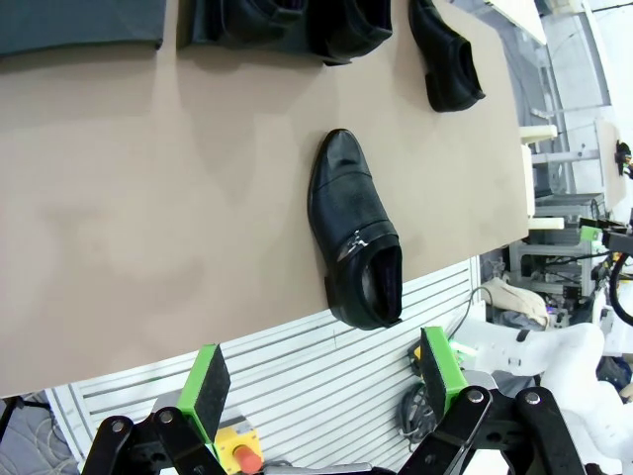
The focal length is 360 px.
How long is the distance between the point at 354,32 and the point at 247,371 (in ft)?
1.77

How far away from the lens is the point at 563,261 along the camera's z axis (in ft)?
8.15

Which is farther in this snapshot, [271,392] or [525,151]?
[525,151]

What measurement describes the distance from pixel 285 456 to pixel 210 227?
0.51 metres

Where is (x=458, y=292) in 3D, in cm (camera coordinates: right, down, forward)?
(37.4, 13.2, 91.7)

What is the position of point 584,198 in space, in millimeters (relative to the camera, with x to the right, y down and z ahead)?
(1894, -324, 2070)

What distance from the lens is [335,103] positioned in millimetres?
502

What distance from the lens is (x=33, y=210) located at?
288 mm

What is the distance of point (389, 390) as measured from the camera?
0.79 m

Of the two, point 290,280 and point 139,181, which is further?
point 290,280

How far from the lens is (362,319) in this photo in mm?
449

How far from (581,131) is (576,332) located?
149.86 inches

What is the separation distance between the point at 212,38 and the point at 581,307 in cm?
291.1

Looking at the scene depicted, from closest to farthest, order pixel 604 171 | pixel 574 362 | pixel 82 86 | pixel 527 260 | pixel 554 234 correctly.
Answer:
pixel 82 86 < pixel 574 362 < pixel 604 171 < pixel 554 234 < pixel 527 260

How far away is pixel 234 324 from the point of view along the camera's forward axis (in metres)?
0.43

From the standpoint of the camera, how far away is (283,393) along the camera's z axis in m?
0.63

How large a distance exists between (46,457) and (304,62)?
1.53m

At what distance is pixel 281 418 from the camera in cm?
62.8

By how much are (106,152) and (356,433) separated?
0.74m

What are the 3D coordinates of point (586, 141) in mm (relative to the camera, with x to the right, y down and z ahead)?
(3013, -1161, 3153)

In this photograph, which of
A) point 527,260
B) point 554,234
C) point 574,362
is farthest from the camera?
point 527,260

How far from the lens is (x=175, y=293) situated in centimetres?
38.5
